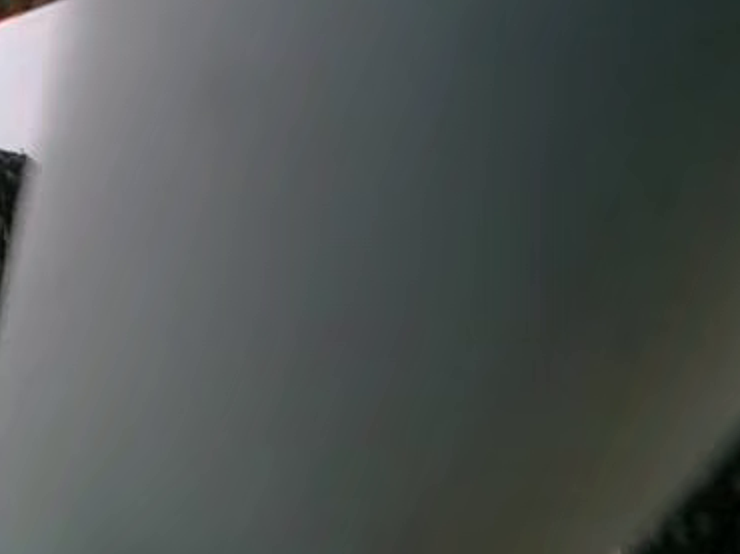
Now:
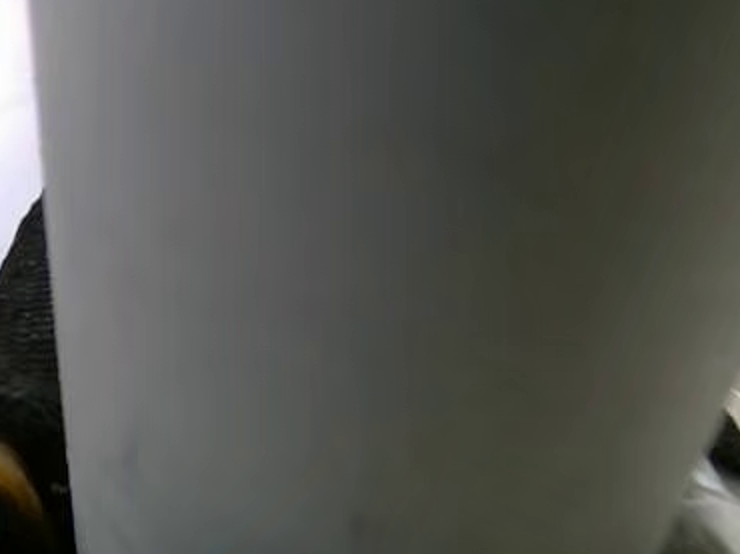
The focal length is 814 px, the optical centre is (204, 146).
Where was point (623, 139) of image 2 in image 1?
out of view
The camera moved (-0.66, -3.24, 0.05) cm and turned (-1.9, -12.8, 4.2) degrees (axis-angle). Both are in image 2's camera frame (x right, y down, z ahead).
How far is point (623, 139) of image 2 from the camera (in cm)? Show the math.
Same point in image 1: out of view, so can't triangulate
Depth by eye ≈ 4.0 cm
